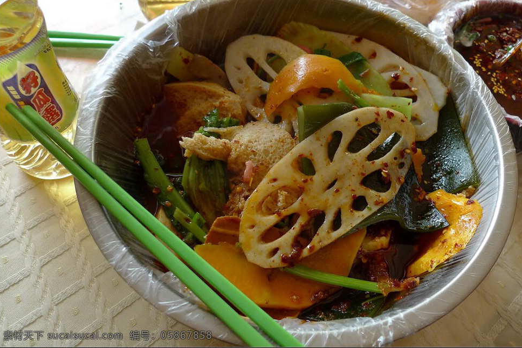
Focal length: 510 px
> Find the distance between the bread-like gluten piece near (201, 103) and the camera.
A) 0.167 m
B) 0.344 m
B
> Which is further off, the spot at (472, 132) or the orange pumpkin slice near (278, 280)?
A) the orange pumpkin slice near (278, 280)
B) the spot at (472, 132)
B
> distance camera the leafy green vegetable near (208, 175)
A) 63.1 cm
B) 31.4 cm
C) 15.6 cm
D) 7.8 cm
B
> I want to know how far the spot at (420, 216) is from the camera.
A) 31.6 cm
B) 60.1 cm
A
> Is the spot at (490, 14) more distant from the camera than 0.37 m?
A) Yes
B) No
A
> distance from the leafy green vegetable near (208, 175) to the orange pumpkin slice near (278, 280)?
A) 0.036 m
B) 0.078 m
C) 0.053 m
B
